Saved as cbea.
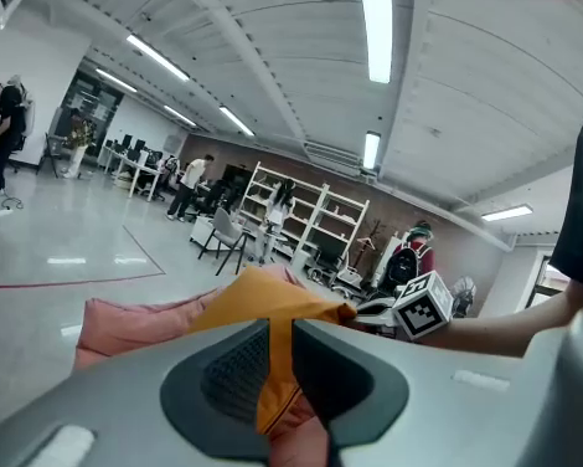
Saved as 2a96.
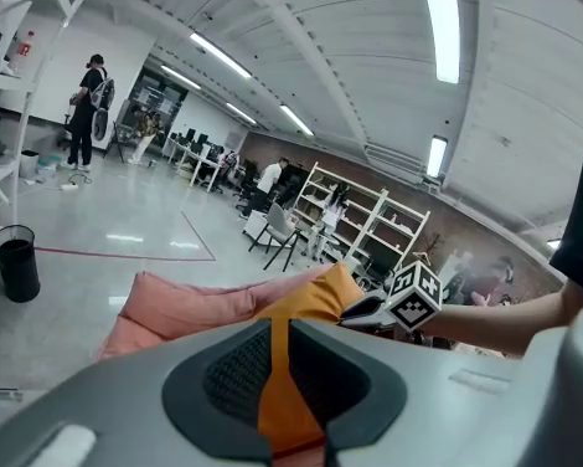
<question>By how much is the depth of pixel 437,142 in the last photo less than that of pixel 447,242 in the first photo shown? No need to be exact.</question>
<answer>6 ft</answer>
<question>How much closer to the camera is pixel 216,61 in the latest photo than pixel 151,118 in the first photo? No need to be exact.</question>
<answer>3 ft</answer>
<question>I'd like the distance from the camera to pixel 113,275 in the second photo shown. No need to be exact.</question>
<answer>3 ft</answer>
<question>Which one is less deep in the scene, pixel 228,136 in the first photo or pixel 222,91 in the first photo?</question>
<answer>pixel 222,91 in the first photo</answer>
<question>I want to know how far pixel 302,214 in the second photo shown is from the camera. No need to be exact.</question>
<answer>15 ft</answer>
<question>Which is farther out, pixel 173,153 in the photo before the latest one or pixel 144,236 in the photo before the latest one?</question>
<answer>pixel 173,153 in the photo before the latest one</answer>
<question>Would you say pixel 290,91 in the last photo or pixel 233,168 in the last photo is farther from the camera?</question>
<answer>pixel 233,168 in the last photo</answer>
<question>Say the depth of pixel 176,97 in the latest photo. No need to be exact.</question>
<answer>12 ft</answer>
